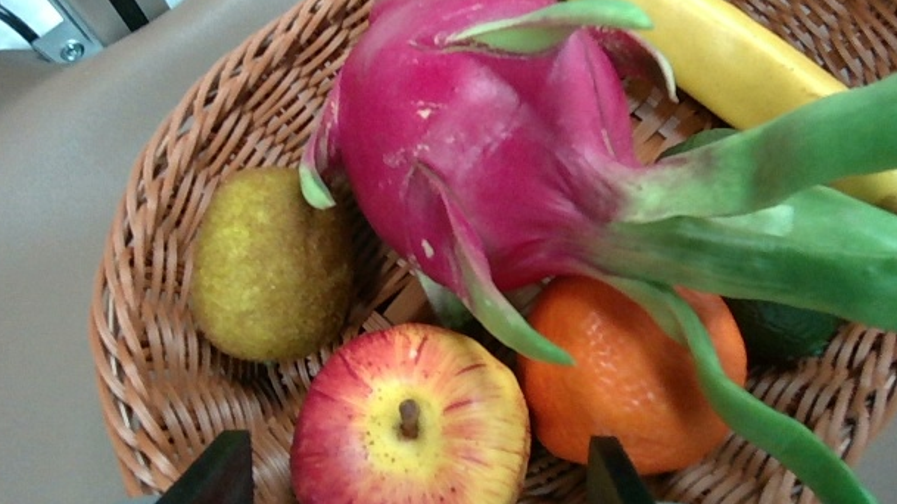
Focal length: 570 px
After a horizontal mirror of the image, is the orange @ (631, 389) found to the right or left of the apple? left
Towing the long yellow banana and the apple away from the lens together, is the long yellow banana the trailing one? no
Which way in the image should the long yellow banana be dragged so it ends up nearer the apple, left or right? left
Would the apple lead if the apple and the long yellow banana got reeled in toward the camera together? yes
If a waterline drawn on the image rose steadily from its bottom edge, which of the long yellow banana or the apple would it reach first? the apple
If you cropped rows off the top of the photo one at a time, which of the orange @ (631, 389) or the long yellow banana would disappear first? the long yellow banana
